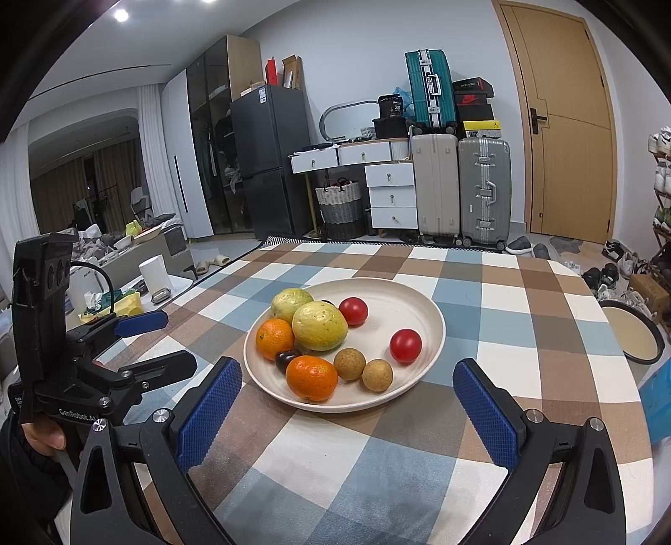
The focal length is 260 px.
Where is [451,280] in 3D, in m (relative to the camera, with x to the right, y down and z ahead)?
(0.147, -0.013, 0.342)

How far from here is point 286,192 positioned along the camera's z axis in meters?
2.560

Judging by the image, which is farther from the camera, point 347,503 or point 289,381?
point 289,381

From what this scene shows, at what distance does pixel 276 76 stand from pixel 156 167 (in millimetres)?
2169

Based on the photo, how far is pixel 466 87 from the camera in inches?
57.34

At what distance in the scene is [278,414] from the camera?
18.9 cm

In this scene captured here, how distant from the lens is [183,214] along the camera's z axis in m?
3.339

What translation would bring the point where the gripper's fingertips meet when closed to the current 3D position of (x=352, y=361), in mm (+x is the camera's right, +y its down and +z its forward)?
(3, 20, 70)

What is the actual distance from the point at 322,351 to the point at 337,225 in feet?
7.402

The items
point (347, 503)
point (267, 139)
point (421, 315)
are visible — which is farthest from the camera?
point (267, 139)

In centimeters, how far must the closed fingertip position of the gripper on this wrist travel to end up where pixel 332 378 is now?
6.0

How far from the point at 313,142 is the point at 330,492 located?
10.591ft

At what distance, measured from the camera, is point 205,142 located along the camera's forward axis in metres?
2.907

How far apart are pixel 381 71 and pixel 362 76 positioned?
217mm

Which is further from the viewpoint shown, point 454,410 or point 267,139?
point 267,139

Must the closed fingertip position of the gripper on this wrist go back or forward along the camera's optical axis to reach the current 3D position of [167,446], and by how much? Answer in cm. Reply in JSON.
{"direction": "back", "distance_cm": 8.1}

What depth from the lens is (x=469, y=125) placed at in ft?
5.131

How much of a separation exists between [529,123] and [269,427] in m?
3.037

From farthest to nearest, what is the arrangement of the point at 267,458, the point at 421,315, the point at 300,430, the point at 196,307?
the point at 196,307 → the point at 421,315 → the point at 300,430 → the point at 267,458

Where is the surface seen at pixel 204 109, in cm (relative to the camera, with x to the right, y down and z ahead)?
(-207.2, -261.3, 260.1)

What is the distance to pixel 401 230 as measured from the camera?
223.5cm

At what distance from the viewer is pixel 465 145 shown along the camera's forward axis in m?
1.540

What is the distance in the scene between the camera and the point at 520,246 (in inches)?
67.58

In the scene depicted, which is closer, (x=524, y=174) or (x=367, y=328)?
(x=367, y=328)

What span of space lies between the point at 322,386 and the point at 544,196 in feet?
9.906

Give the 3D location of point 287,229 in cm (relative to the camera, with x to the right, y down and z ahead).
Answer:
(-67.8, -67.9, 281.8)

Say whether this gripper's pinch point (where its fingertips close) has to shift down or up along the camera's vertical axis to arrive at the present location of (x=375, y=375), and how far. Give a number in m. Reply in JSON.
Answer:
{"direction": "down", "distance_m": 0.028}
